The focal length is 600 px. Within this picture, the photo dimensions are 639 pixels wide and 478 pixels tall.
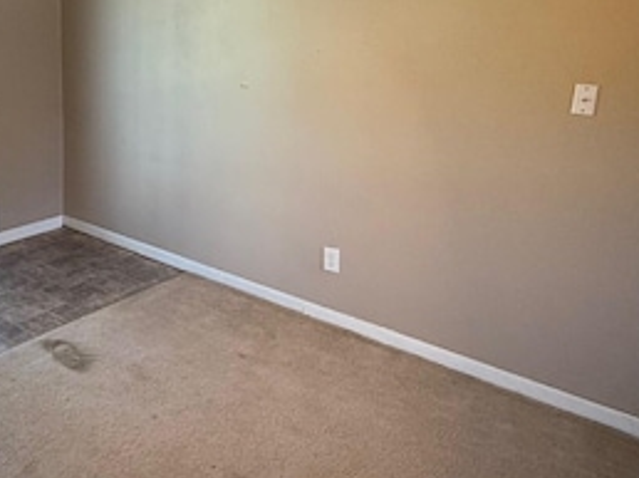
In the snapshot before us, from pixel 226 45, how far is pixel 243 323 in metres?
1.46

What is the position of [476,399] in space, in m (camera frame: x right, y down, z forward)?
(0.58, 0.62, 2.81)

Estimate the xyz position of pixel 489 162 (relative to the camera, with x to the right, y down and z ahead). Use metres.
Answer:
(0.65, -0.34, 2.69)

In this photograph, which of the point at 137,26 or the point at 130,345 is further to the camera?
the point at 137,26

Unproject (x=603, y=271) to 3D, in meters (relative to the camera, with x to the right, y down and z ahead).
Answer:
(1.00, 0.09, 2.63)

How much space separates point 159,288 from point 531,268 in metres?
1.85

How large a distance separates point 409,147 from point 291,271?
3.09 feet

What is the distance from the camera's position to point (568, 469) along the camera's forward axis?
2492 mm

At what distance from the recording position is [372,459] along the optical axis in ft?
7.75

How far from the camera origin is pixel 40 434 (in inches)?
84.1

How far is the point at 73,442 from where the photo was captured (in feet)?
7.01

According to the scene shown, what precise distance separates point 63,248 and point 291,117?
1832mm

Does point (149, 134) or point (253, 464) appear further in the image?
point (149, 134)

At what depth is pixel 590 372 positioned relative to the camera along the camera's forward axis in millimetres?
2756

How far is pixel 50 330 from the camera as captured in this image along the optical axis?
9.16ft

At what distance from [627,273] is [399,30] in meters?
1.27

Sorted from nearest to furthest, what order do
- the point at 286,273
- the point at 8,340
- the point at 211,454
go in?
the point at 211,454 → the point at 8,340 → the point at 286,273

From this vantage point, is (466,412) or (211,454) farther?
(466,412)

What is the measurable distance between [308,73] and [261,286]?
121cm

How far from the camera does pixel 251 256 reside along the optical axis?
3.40 m

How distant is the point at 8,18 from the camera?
10.7 feet

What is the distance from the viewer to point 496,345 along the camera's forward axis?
2.90 meters

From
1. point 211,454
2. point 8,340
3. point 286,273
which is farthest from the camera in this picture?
point 286,273
